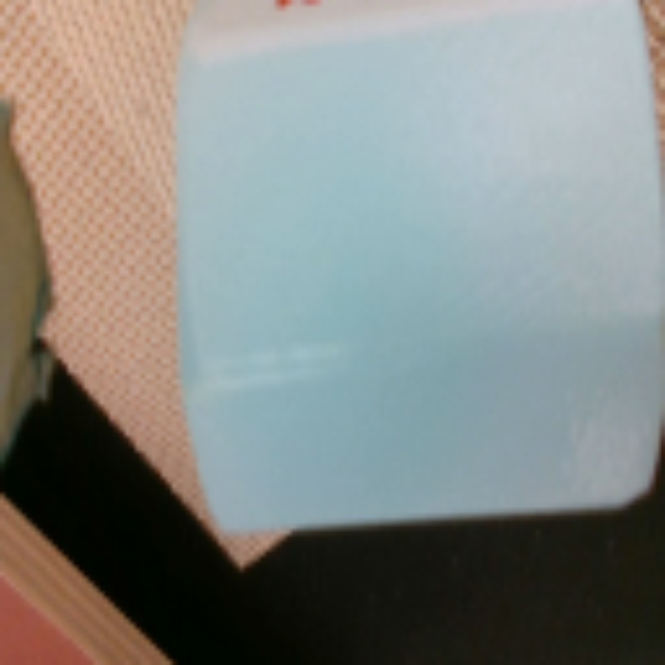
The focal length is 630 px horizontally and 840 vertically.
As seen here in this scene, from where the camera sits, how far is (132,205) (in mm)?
150

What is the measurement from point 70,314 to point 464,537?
11.1cm

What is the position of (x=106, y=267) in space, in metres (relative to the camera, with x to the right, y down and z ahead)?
(-0.055, -0.013, 0.156)

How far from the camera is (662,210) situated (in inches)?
2.59

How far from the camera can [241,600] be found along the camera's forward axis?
18.6cm

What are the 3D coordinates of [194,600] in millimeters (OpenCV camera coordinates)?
(-41, 58, 189)

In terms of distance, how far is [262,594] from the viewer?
18.3 cm

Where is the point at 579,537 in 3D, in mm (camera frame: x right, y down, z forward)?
(65, 39, 167)

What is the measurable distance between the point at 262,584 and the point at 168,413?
1.85 inches

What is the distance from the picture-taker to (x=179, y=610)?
190 mm

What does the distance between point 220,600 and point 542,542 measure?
0.302ft

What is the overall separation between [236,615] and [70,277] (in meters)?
0.09

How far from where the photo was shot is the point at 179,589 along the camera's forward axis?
0.19 m

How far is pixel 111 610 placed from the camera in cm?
15.9

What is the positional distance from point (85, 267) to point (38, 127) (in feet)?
0.09

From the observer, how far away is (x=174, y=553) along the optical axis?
0.18 metres

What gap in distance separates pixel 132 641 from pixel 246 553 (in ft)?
0.12

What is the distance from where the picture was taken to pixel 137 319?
0.16 meters
